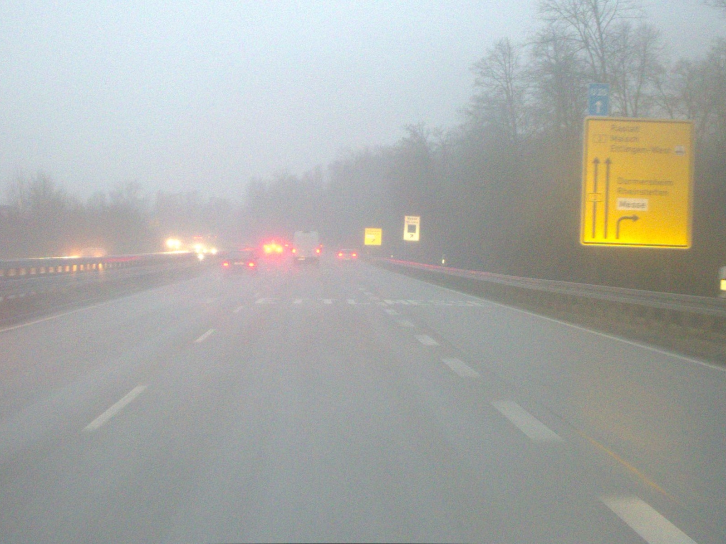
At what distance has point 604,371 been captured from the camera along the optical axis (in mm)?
42570

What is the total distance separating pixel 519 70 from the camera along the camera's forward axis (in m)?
42.6

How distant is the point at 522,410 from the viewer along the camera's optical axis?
42.7 metres

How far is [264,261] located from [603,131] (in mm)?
34116

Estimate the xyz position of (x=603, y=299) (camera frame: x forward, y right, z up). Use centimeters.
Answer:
(4257, 657, -76)

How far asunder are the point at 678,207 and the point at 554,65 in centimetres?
512

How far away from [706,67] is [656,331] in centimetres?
721

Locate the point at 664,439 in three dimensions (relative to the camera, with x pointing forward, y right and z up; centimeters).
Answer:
(4235, 816, -452)

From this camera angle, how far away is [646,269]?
42.5 meters

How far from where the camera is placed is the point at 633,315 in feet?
139

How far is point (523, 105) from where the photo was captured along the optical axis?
42656mm

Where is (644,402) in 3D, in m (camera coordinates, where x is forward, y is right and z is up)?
(42.41, 7.65, -3.54)

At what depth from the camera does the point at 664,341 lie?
4240 centimetres

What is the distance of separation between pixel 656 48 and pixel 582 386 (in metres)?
9.33

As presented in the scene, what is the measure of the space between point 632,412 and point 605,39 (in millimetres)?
10117

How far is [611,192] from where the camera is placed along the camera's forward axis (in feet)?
139

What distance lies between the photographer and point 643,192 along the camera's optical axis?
139ft

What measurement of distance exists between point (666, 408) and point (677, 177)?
6.27 meters
